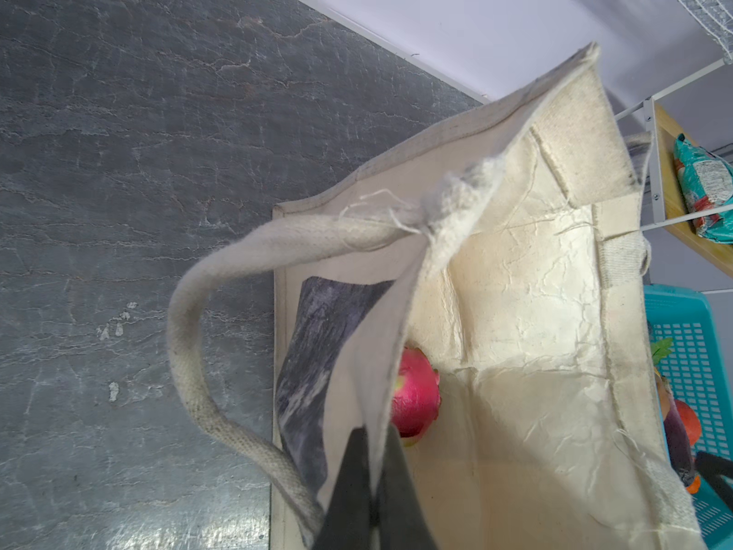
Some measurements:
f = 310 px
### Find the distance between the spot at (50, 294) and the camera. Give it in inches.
roughly 10 inches

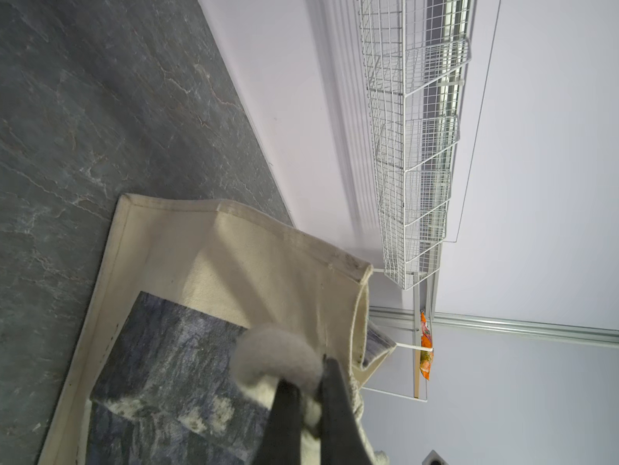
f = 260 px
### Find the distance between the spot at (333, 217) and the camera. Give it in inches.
roughly 30 inches

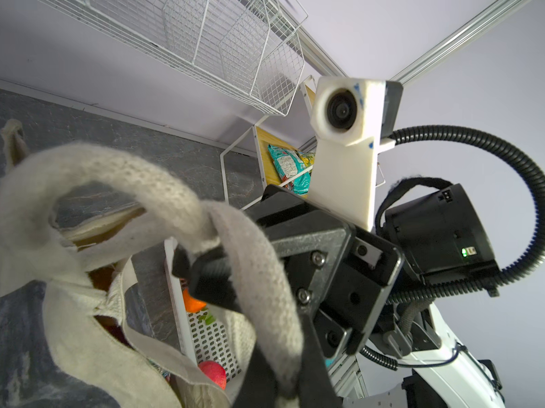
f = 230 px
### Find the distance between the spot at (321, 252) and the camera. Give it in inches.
roughly 5 inches

